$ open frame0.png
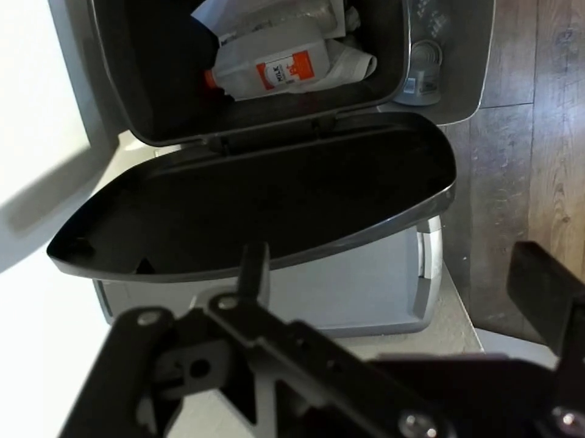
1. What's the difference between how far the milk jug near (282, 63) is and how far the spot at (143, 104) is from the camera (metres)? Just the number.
0.19
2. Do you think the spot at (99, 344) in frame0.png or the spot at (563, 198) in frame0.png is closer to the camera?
spot at (99, 344) in frame0.png
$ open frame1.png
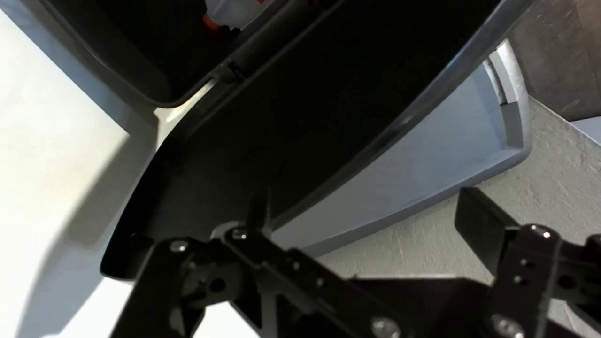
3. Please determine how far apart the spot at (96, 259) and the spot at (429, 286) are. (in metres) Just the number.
0.41
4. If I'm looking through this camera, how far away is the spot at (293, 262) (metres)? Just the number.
0.09
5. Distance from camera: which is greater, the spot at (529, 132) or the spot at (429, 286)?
spot at (529, 132)
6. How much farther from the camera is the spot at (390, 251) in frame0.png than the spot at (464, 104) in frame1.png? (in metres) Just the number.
0.20
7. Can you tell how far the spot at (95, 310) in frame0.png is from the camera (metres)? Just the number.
0.66
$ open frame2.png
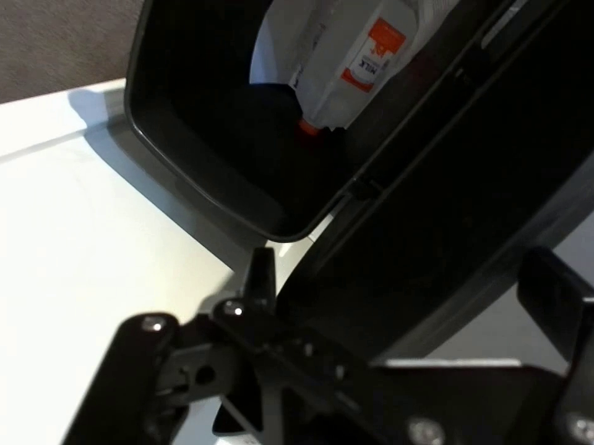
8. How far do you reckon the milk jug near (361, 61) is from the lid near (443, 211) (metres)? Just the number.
0.42
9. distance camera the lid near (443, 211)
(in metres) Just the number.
0.36
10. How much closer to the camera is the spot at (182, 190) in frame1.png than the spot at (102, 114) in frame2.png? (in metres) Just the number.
0.20
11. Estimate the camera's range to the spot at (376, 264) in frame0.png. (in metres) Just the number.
0.61
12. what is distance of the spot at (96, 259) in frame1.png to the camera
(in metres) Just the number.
0.39
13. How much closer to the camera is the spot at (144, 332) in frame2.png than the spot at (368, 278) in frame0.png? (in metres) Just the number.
0.52
